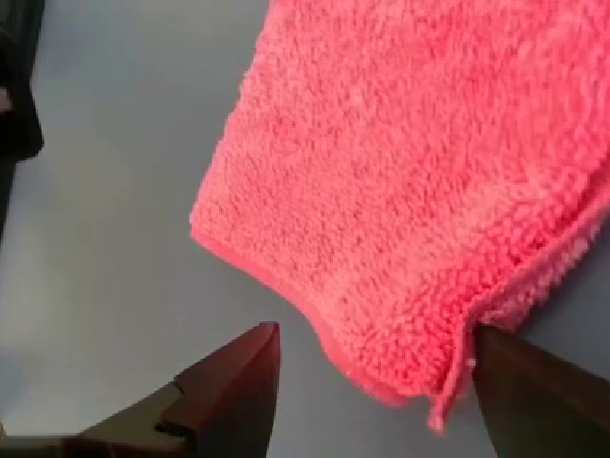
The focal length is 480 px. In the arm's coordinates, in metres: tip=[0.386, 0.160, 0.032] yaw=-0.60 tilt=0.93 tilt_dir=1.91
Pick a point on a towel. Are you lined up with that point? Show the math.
Towel: pixel (446, 124)
Going straight down, the gripper lands at: (405, 343)
Gap right in the image ≈ 0.008 m
Gap up in the image ≈ 0.057 m
Image right, in the arm's axes = (cos(yaw), sin(yaw)) = (cos(-0.60), sin(-0.60)) = (0.825, -0.565)
Image up, in the arm's axes = (-sin(yaw), cos(yaw)) = (0.565, 0.825)
Move = gap right × image right + gap up × image up = 0.008 × (0.825, -0.565) + 0.057 × (0.565, 0.825) = (0.039, 0.043) m
Goal = tip + move = (0.386, 0.160) + (0.039, 0.043) = (0.425, 0.203) m
Distance to move = √(0.039² + 0.043²) = 0.058 m
Lined up (within 0.02 m)? 0.058 ≥ 0.02, so no
